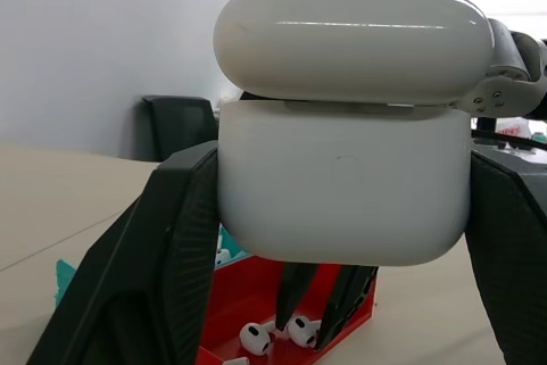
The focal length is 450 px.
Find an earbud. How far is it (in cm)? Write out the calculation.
Location: (256, 340)
Opposite edges: (257, 323), (257, 355)
Size in the image = 355 - 323 = 32 px
Physical size ≈ 1.8 cm
Depth = focal length · physical size / size in the image = 450 · 1.8 / 32 = 25.3 cm
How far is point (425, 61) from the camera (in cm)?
7.7
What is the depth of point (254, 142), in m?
0.09
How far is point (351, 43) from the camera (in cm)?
7.7
